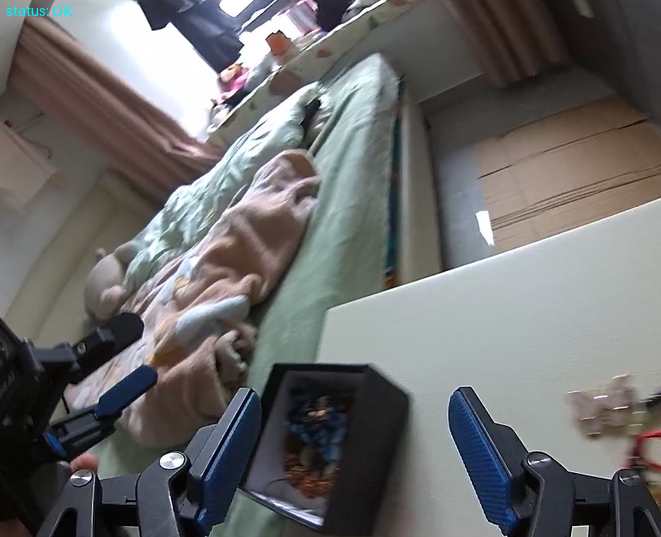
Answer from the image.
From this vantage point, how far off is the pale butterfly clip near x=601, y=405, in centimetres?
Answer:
13.9 cm
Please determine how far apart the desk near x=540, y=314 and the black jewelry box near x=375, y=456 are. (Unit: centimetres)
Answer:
15.3 cm
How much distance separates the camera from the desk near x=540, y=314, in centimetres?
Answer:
20.6 cm
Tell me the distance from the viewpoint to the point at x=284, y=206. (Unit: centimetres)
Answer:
53.3 cm
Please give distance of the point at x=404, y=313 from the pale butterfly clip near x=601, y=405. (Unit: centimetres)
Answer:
18.6 cm
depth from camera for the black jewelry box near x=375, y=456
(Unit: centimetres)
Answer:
19.6 cm
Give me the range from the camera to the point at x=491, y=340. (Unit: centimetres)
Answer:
22.2 cm
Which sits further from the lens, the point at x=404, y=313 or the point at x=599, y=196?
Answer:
the point at x=599, y=196
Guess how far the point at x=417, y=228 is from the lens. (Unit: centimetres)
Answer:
73.1 cm
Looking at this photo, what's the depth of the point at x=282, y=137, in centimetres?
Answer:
79.2 cm
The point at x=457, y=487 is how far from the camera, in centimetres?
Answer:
17.0 cm
